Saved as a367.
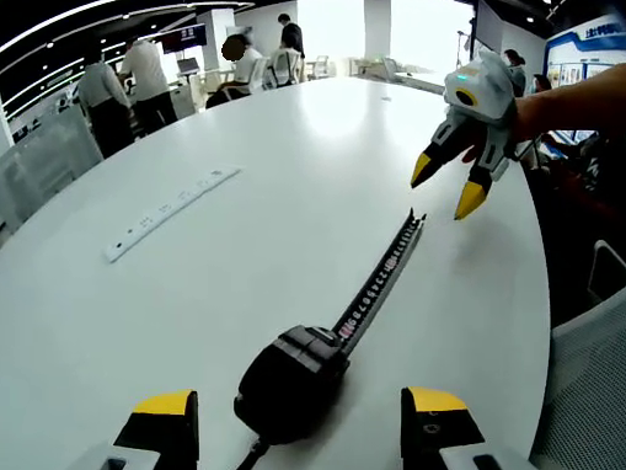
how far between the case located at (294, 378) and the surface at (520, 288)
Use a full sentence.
The actual distance between the case located at (294, 378) and the surface at (520, 288) is close to 31.1 centimeters.
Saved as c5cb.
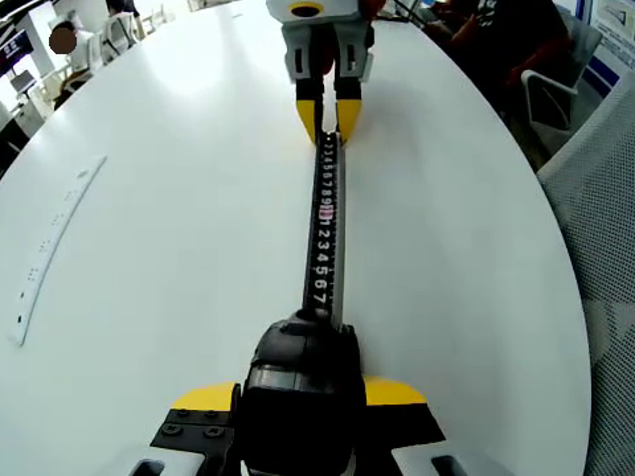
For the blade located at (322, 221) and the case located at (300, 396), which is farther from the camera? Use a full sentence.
In this photo, of the blade located at (322, 221) and the case located at (300, 396), the more distant one is the blade.
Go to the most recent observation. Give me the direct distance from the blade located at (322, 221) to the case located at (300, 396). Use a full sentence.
The real-world distance between the blade located at (322, 221) and the case located at (300, 396) is approximately 14.7 centimeters.
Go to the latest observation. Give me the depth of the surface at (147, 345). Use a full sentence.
In camera coordinates, the surface at (147, 345) has a depth of 17.3 centimeters.
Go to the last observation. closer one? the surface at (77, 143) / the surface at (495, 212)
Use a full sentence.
For the surface at (77, 143) versus the surface at (495, 212), closer to the camera is the surface at (495, 212).
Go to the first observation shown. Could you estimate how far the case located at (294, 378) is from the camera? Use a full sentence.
The distance from the camera to the case located at (294, 378) is 13.1 centimeters.
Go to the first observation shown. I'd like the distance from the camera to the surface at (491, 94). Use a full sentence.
The surface at (491, 94) is at a depth of 19.6 centimeters.
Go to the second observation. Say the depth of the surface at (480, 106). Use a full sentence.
The depth of the surface at (480, 106) is 31.8 centimeters.
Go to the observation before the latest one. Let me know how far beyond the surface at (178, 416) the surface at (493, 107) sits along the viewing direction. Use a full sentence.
Along the optical axis, the surface at (493, 107) is offset behind the surface at (178, 416) by 13.9 centimeters.
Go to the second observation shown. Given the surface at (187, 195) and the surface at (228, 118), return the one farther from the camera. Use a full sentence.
Ranking the surface at (187, 195) and the surface at (228, 118) by depth, the farther comes out as the surface at (228, 118).
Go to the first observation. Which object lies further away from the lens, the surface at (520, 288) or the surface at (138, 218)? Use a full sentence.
Out of the surface at (520, 288) and the surface at (138, 218), the one further from the camera is the surface at (138, 218).
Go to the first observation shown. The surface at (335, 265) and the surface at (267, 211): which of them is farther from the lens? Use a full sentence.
In terms of distance to the camera, between the surface at (335, 265) and the surface at (267, 211) the larger belongs to the surface at (267, 211).
